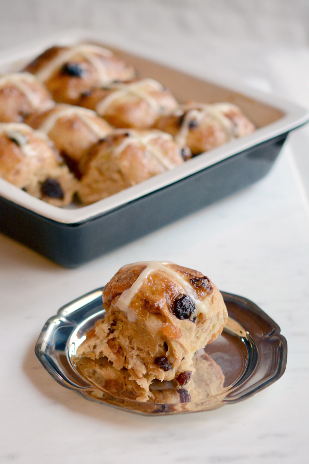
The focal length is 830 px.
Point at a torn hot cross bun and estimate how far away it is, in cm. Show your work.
Pixel: (156, 321)
Endpoints: (78, 356), (216, 287)
Apparent size = √((216 − 78)² + (356 − 287)²) = 154 px
True size ≈ 8.6 cm
Depth = focal length × true size ÷ apparent size = 830 × 8.6 ÷ 154 = 46.4 cm
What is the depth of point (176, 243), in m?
0.622
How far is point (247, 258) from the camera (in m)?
0.605
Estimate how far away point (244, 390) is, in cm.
44.8
